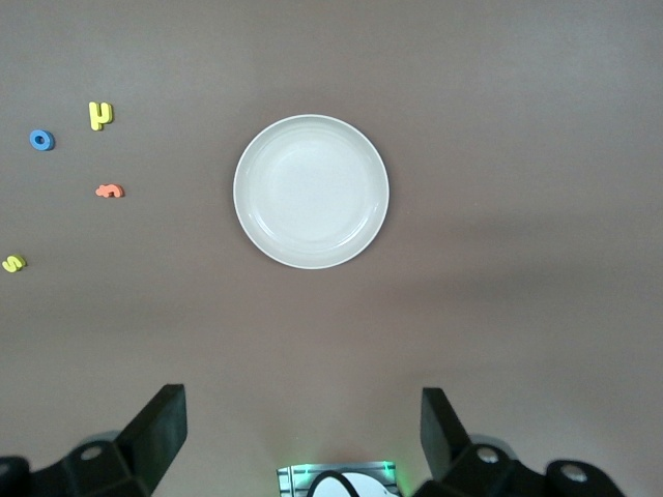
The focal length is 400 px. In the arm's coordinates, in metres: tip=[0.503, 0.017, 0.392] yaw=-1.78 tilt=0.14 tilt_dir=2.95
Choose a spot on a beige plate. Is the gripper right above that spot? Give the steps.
Beige plate: at (311, 192)
Where the gripper would land: (321, 221)
Gap right in the picture ~ -0.014 m
Gap up in the picture ~ 0.040 m
Picture right, in the arm's axes = (cos(yaw), sin(yaw)) = (cos(-1.78), sin(-1.78)) = (-0.208, -0.978)
Picture up, in the arm's axes = (-sin(yaw), cos(yaw)) = (0.978, -0.208)
Move = gap right * picture right + gap up * picture up = -0.014 * (-0.208, -0.978) + 0.040 * (0.978, -0.208) = (0.042, 0.005) m
Goal = tip + move = (0.503, 0.017) + (0.042, 0.005) = (0.545, 0.022) m
Distance to move = sqrt(0.042**2 + 0.005**2) = 0.042 m
Lined up (within 0.02 m)? 0.042 >= 0.02, so no
